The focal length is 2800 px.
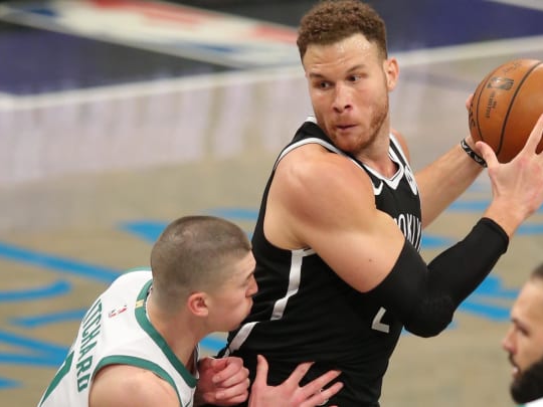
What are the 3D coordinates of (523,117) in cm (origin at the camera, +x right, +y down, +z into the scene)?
(85, -29, 947)

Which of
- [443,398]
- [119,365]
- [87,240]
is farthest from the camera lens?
[87,240]

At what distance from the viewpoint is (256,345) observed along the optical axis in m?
9.62

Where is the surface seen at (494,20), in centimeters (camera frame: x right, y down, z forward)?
(221, -181, 2777)

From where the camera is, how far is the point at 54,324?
16.4m

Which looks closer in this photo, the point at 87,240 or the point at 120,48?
the point at 87,240

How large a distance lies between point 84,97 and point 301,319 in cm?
1472

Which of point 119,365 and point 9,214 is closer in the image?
point 119,365

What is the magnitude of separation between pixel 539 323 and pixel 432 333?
49.4 inches

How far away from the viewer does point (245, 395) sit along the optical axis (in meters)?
9.37

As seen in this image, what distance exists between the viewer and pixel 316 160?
9.08 meters

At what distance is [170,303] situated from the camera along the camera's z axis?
29.1ft

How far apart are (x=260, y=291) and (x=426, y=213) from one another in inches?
55.5

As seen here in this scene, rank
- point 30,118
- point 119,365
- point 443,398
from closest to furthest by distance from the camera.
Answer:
point 119,365 → point 443,398 → point 30,118

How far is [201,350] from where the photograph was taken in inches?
619

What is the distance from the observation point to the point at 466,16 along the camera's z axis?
28.1m

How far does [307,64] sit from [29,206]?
10.5 metres

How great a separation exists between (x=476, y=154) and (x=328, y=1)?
1.05 m

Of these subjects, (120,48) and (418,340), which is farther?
(120,48)

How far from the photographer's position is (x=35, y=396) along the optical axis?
585 inches

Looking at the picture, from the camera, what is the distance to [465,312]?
54.8ft

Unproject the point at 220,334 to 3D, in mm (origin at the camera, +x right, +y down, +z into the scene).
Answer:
(-297, 765, 16407)

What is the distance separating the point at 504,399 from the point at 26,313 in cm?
338
